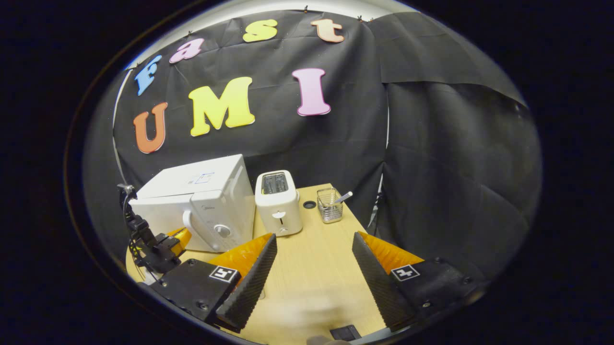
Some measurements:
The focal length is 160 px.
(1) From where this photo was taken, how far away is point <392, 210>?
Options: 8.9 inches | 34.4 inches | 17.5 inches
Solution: 34.4 inches
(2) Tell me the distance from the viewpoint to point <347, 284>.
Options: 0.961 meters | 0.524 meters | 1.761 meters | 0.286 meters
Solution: 0.286 meters
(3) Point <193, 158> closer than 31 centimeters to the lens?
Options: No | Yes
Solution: No
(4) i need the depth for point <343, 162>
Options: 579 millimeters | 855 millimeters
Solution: 855 millimeters
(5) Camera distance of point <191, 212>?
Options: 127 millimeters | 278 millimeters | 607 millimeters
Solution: 278 millimeters
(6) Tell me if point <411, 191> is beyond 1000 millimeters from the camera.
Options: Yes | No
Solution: No
